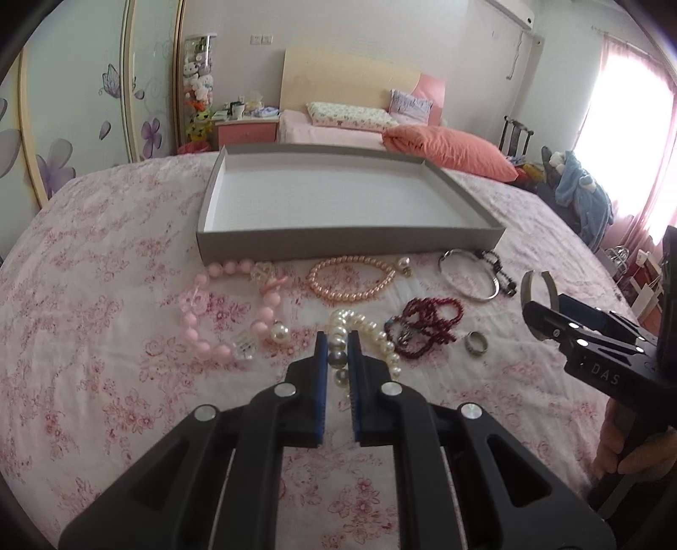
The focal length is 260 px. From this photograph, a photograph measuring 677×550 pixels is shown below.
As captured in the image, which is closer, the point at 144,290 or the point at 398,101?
the point at 144,290

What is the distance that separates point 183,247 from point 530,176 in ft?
8.39

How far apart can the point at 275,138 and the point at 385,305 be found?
74.21 inches

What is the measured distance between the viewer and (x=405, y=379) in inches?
6.20

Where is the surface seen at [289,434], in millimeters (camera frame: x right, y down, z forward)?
(-13, 43, 60)

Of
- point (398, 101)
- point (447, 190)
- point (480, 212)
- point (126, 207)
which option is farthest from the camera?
point (398, 101)

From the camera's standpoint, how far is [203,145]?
1586 millimetres

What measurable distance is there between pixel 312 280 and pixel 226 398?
108 mm

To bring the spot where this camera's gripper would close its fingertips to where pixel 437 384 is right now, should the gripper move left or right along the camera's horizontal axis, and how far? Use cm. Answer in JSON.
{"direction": "right", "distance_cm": 6.8}

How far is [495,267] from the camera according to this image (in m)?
0.26

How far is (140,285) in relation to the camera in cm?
16.9

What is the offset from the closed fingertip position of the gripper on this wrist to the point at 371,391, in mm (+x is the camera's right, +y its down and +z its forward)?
(11, 2, -54)

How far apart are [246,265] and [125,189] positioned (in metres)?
0.27

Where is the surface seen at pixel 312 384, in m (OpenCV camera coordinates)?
(-0.008, 0.034, 0.077)

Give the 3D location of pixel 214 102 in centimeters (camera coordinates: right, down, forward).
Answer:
(-99.7, -140.8, 158.2)

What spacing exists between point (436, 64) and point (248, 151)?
2.52 meters

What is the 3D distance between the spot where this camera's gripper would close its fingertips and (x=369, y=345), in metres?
0.05

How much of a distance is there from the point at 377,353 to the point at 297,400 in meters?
0.11

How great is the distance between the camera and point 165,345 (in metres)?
0.14

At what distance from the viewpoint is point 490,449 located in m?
0.04

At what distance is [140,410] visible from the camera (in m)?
0.11

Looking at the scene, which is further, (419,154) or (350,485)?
(419,154)

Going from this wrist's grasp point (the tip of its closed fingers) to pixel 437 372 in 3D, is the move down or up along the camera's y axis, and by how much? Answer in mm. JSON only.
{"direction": "down", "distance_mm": 33}

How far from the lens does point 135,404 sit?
0.357 feet

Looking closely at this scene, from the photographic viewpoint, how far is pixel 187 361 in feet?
0.46

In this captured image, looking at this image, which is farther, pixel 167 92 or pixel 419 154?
pixel 167 92

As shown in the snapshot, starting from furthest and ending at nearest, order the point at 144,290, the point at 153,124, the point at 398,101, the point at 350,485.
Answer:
the point at 398,101 > the point at 153,124 > the point at 144,290 > the point at 350,485
